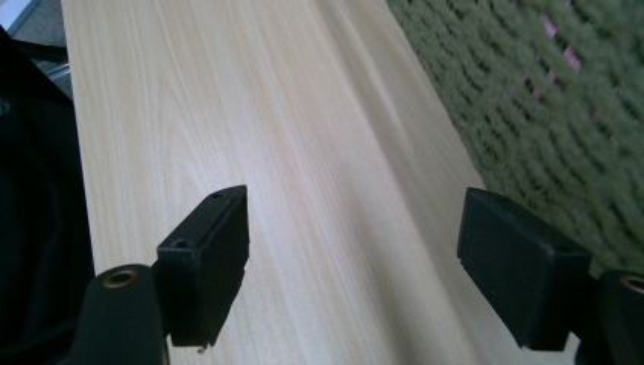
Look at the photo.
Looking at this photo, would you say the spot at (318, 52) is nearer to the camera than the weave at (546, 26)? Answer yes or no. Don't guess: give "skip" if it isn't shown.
No
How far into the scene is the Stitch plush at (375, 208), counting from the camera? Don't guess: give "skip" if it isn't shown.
skip
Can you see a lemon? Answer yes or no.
No
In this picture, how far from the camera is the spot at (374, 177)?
Approx. 18.9 cm
